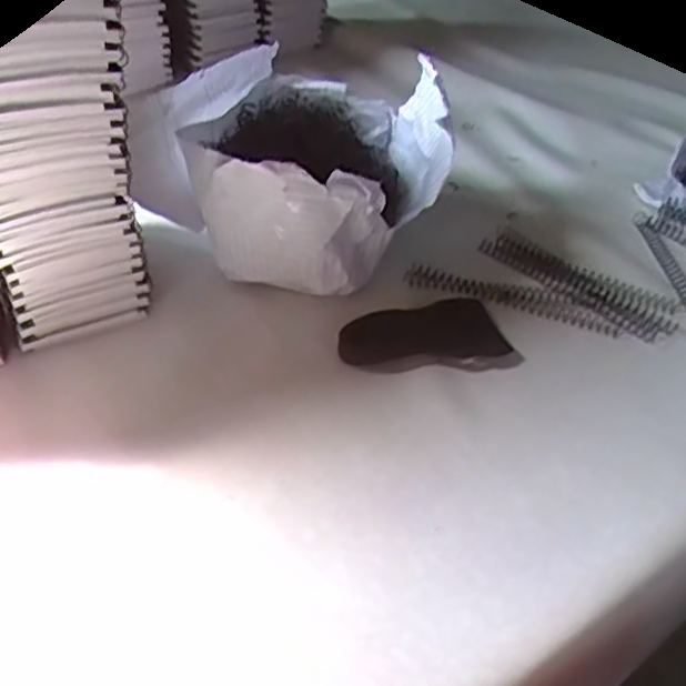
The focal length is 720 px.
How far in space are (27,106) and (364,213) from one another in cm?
22.2

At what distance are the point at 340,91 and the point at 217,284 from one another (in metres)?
0.215

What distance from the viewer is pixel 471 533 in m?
0.412

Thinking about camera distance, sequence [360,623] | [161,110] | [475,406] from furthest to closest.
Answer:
[161,110] → [475,406] → [360,623]

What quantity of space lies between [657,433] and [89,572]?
0.366 meters

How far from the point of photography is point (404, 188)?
612 millimetres

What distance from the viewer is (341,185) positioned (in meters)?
0.492

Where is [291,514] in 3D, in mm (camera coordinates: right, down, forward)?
(-30, 98, 410)

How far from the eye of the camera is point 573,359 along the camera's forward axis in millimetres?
518

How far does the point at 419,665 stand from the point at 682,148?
0.585 m

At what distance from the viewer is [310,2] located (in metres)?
0.879

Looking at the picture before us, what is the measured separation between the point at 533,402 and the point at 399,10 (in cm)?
75.0

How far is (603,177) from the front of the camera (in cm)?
71.2

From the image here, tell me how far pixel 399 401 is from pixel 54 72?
28.0 centimetres

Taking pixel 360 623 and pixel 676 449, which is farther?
pixel 676 449

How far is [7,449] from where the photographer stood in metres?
0.446

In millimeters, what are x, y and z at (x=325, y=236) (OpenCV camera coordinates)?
(-12, -76, 514)

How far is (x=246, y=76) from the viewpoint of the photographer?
58.3 centimetres

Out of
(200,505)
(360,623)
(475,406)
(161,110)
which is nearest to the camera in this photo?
(360,623)

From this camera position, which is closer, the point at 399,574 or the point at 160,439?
the point at 399,574

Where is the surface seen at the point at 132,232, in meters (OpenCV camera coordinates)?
(-0.141, -0.074, 0.482)

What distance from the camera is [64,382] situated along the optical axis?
1.587 ft

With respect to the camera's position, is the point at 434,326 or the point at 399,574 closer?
the point at 399,574
